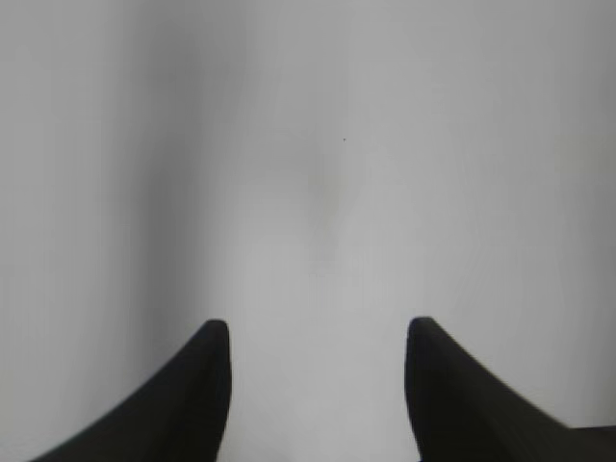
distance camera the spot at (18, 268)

33.9 cm

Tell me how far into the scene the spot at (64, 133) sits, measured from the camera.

33.5 cm

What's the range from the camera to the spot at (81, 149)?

33.6 cm

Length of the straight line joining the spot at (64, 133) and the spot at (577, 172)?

36.7 cm

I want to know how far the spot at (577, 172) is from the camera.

34.6 cm

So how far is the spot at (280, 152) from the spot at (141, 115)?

10.1 cm

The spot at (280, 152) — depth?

34.0 cm

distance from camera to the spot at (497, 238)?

34.7 cm

